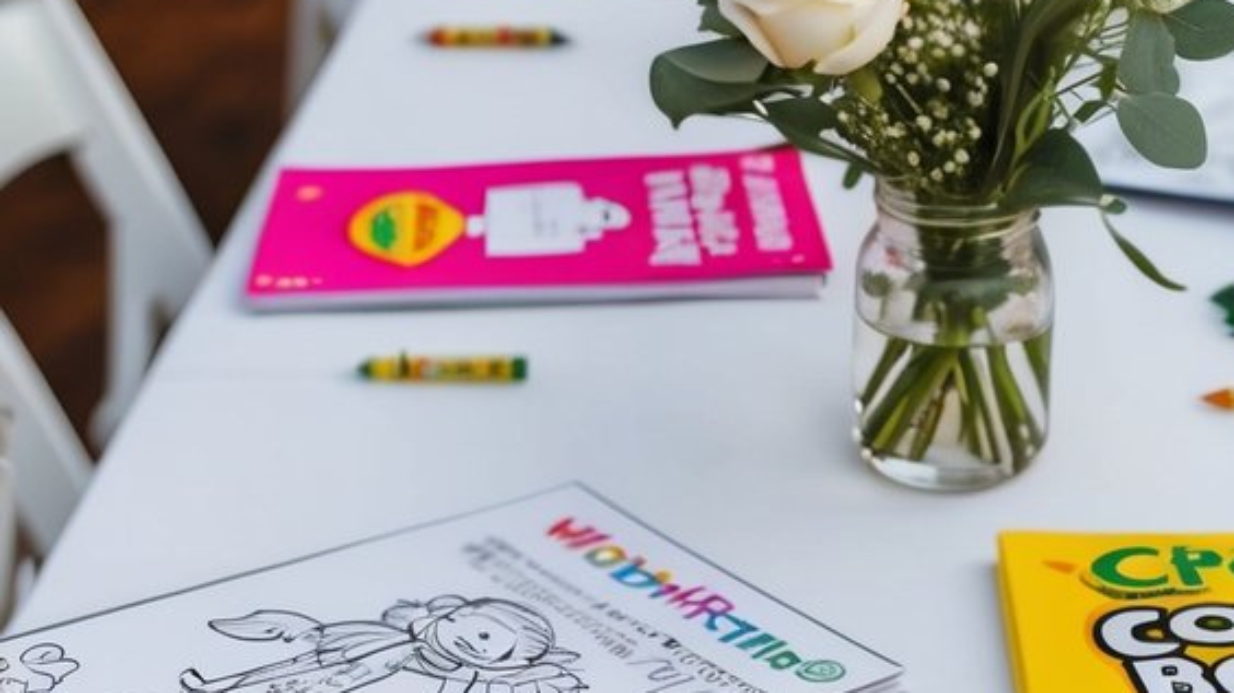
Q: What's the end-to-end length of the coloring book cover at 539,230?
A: 0.3 m
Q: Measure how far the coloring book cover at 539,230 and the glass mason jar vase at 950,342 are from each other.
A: 0.4 m
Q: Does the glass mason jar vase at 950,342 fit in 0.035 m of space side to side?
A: No
